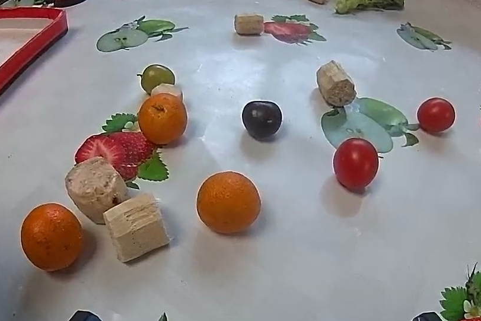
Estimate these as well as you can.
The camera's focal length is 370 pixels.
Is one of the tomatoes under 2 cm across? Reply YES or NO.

NO.

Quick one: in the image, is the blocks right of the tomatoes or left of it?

left

